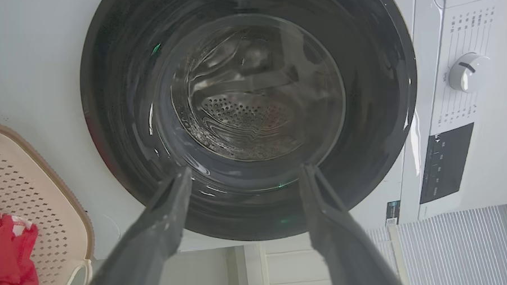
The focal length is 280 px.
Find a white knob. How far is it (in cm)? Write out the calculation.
Pixel: (468, 72)
Opposite edges: (463, 91), (474, 53)
Apparent size = √((474 − 463)² + (91 − 53)²) = 40 px
Real size ≈ 5.7 cm
Depth = focal length × real size ÷ apparent size = 280 × 5.7 ÷ 40 = 39.9 cm
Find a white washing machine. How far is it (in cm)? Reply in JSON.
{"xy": [5, 11], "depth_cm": 38.9}
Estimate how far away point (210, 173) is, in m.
0.548
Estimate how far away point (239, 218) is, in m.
0.528
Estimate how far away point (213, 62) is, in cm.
46.8
